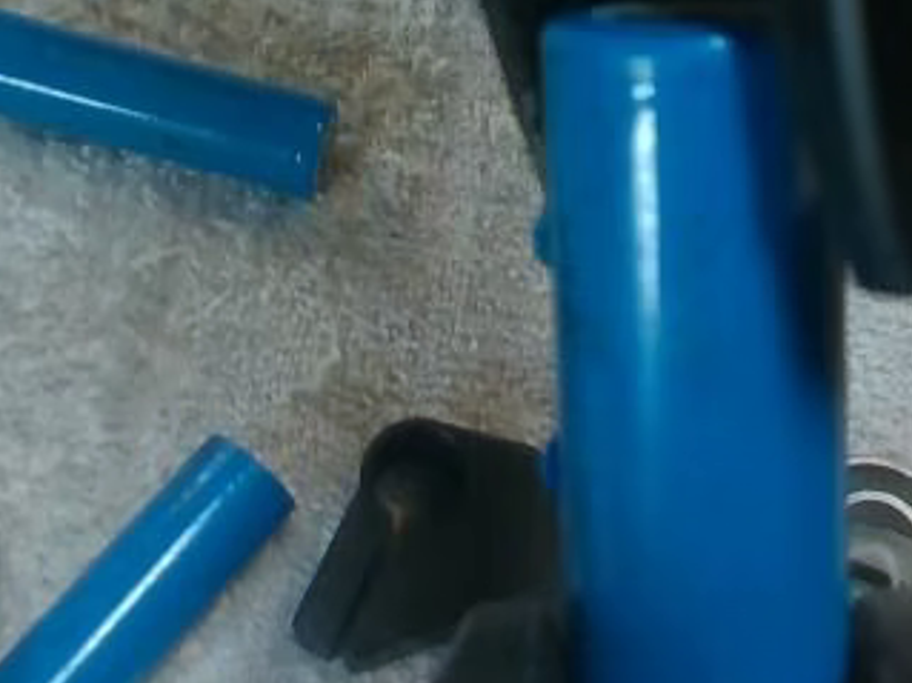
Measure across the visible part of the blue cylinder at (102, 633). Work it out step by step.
Real span ≈ 1.7 cm
Edges: (63, 597), (147, 675)
Span in pixels = √((147 − 63)² + (675 − 597)²) = 115 px
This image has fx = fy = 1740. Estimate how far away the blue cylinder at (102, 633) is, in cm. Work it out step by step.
Distance from the camera = focal length × real span / span in pixels = 1740 × 1.7 / 115 = 25.7 cm
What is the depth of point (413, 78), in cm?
32.5
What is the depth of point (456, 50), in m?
0.329
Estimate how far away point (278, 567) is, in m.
0.283
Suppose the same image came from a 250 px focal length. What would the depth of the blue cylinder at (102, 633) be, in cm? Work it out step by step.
Distance from the camera = focal length × real span / span in pixels = 250 × 1.7 / 115 = 3.7 cm
